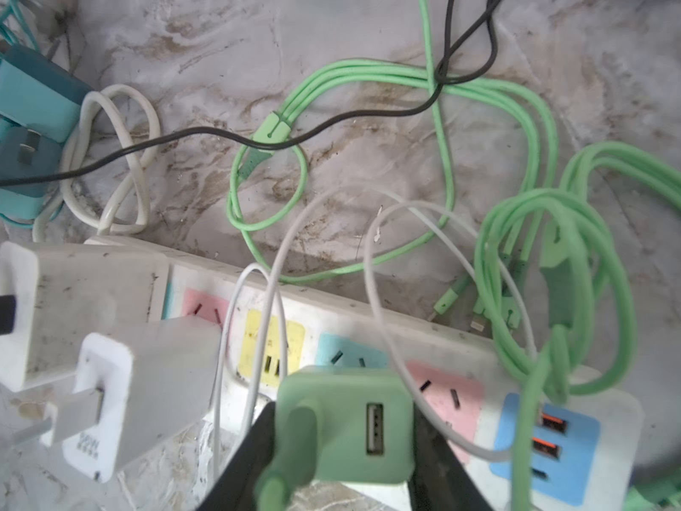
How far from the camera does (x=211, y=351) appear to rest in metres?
0.15

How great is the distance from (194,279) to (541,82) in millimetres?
206

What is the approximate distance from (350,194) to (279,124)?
0.06 meters

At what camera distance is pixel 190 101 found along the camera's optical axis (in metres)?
0.20

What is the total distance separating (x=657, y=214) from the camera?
128 mm

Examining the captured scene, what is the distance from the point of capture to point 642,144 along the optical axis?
12.9 cm

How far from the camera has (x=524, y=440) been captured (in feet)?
0.20

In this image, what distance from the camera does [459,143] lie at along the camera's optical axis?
151mm

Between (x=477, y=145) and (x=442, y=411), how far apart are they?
0.12m

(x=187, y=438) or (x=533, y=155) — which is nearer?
(x=533, y=155)

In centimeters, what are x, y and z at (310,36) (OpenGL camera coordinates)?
(-1.9, 12.5, -17.5)

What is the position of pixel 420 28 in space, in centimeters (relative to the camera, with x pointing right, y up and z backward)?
(4.4, 11.7, -15.7)

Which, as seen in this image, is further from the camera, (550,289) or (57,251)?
(57,251)

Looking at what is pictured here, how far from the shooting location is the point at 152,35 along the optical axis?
0.687ft

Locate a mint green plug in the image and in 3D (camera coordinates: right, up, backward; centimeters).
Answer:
(330, 410), at (-0.3, -4.0, -8.0)

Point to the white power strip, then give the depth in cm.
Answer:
(604, 410), 10.9 cm

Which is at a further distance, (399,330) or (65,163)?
(65,163)

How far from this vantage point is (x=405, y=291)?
0.522 ft

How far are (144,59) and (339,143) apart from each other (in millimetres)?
167
